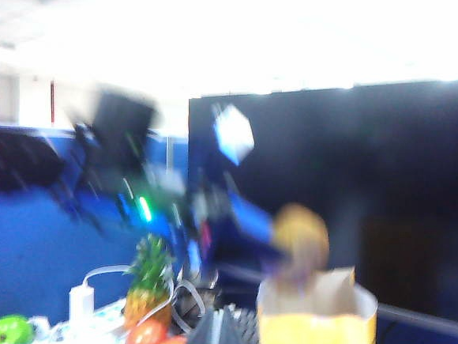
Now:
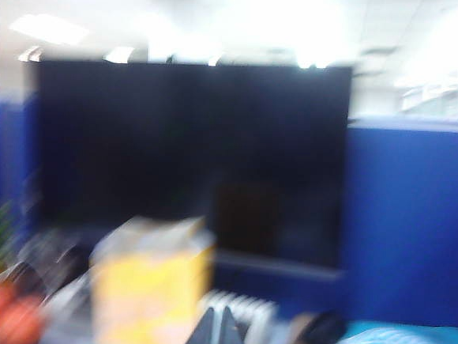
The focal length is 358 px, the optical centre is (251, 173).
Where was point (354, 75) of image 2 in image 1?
out of view
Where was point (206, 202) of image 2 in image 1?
[349, 241]
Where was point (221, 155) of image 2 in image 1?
[365, 188]
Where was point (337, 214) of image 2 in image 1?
out of view
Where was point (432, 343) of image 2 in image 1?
out of view
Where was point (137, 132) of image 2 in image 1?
[274, 166]
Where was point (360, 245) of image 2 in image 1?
out of view
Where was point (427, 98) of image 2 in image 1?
out of view
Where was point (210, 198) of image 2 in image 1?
[353, 236]
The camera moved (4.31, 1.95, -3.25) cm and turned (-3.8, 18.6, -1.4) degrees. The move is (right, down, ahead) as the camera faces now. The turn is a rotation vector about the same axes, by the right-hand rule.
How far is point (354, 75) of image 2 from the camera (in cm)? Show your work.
In image 1: out of view, so can't triangulate
Depth ≈ 57.7 cm
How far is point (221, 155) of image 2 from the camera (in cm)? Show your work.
In image 1: (365, 188)
Lens distortion: small
Without the rotation = (365, 188) rotated by (3.8, -18.6, 1.4) degrees = (245, 165)
Disparity in x = 245 - 221 = 24 px
Pixels from centre = 245 - 251 = -6 px
Depth = (focal length · move right - pixels from centre · move ahead) / disparity = (358 · 4.31 - (-6) · (-3.25)) / 24 = (1542.98 - 19.5) / 24 = 1523.48 / 24 = 63.5 cm
